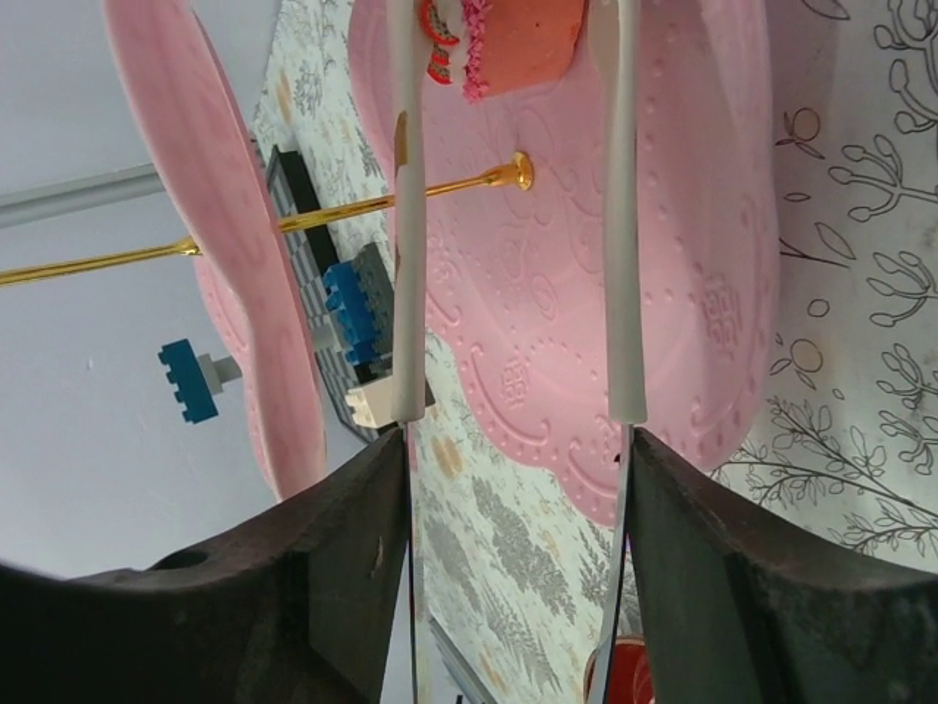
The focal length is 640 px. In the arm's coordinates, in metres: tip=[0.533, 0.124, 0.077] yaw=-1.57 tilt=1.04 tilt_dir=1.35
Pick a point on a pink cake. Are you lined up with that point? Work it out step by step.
Pink cake: at (504, 40)
Going straight down, the gripper lands at: (699, 358)
Error right in the picture: about -0.066 m
Error up in the picture: about 0.069 m
Picture right, in the arm's axes = (cos(yaw), sin(yaw)) = (cos(-1.57), sin(-1.57)) = (0.001, -1.000)
Picture up, in the arm's axes = (-sin(yaw), cos(yaw)) = (1.000, 0.001)
Move = error right * picture right + error up * picture up = -0.066 * (0.001, -1.000) + 0.069 * (1.000, 0.001) = (0.069, 0.066) m
Target = tip + move = (0.533, 0.124) + (0.069, 0.066) = (0.602, 0.190) m
Distance to move = sqrt(0.069^2 + 0.066^2) = 0.095 m
Lined up (within 0.02 m)? 0.095 >= 0.02, so no
